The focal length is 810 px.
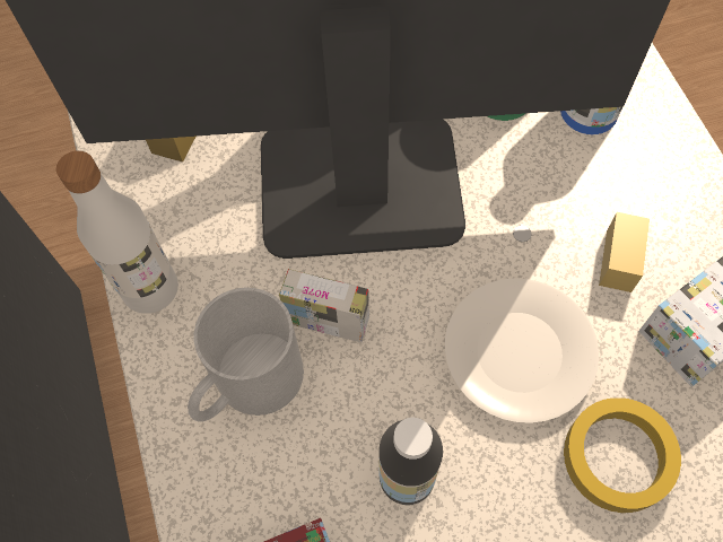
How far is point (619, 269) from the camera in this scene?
80.7cm

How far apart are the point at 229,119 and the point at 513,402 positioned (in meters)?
0.386

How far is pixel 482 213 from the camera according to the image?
0.886 meters

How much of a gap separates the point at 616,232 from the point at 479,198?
0.505ft

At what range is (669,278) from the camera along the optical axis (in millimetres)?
847

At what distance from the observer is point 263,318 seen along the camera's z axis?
0.788m

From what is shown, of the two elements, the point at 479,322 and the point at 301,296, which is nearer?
the point at 301,296

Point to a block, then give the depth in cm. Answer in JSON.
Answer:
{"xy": [624, 252], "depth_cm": 81.6}

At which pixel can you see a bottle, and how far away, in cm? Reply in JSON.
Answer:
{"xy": [409, 461], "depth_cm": 63.8}

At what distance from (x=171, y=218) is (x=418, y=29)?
364 millimetres

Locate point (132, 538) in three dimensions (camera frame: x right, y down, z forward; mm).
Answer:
(-374, 437, 1327)

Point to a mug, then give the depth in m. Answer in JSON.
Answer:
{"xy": [246, 349], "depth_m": 0.818}

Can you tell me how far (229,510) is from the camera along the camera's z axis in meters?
0.753

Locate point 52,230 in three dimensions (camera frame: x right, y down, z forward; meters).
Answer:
(-0.601, -0.078, 1.582)

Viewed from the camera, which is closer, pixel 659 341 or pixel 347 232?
pixel 659 341

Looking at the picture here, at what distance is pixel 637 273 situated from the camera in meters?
0.805

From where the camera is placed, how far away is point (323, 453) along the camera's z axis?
2.540 ft

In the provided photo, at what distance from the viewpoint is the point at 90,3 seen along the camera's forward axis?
24.77 inches

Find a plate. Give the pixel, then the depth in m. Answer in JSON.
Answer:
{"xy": [522, 350], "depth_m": 0.811}

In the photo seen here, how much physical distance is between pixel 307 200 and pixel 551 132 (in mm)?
296
